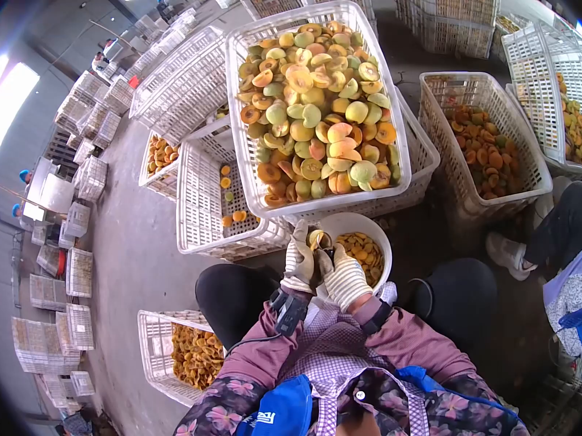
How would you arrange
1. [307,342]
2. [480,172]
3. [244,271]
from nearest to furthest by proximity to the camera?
[307,342] → [244,271] → [480,172]

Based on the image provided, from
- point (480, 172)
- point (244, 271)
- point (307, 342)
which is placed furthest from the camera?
point (480, 172)

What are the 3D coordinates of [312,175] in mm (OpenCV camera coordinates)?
(46, -93, 481)

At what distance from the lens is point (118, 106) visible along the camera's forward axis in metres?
2.68

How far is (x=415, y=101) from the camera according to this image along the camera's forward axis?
2.867ft

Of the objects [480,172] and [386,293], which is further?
[480,172]

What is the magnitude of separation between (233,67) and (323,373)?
0.70m

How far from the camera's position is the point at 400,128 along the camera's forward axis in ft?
1.28

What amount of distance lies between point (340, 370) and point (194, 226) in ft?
2.38

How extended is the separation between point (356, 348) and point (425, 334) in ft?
0.50

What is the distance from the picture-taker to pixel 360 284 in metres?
0.36

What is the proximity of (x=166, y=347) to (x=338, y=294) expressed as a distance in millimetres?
929

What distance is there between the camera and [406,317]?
0.31 meters

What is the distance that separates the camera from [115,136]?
2486 millimetres

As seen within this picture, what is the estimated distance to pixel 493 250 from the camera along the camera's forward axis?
0.55 metres

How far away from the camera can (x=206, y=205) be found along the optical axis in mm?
939

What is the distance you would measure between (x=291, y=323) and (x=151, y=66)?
5359 millimetres

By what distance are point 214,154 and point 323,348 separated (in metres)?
0.95

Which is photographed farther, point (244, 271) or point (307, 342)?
point (244, 271)

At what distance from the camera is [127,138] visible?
1.95m

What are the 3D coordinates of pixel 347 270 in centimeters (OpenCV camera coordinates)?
(9.7, 9.2, 37.4)

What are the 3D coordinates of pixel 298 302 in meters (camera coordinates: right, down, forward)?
(0.012, 0.134, 0.337)
